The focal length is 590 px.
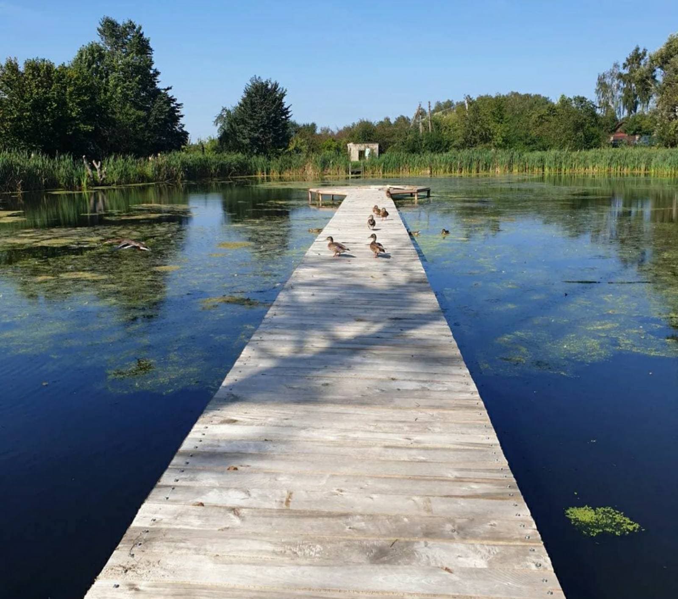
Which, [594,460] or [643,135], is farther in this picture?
[643,135]

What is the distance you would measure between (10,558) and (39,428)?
1.13m

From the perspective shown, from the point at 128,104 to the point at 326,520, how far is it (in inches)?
1348

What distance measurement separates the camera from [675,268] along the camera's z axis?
23.3 feet

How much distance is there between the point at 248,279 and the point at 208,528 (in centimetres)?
508

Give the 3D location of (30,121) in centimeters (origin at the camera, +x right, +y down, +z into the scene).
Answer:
(-1247, -722, 2383)

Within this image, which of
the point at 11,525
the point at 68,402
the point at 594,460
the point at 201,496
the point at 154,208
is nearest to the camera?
the point at 201,496

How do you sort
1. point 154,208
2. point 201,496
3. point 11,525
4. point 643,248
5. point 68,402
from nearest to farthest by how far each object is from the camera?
point 201,496
point 11,525
point 68,402
point 643,248
point 154,208

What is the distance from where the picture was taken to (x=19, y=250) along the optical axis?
8648 mm

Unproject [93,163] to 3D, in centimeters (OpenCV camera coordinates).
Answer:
(-974, -539, 2341)

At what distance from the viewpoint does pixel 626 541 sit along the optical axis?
7.73ft

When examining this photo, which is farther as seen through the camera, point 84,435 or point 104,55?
point 104,55

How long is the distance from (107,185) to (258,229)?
49.1 ft

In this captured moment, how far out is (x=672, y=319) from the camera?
16.8 ft

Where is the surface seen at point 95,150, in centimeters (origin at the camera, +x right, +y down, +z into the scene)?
(-1175, -721, 2848)

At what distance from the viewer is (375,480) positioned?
6.89 feet

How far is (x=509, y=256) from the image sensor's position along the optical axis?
811 centimetres

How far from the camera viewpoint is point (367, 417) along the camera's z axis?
262cm

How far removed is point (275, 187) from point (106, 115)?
10.8 metres

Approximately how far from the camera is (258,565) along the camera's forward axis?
65.4 inches

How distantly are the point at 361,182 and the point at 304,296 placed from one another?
66.0 feet

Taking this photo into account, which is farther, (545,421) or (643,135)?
(643,135)

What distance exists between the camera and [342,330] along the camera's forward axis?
3.98m
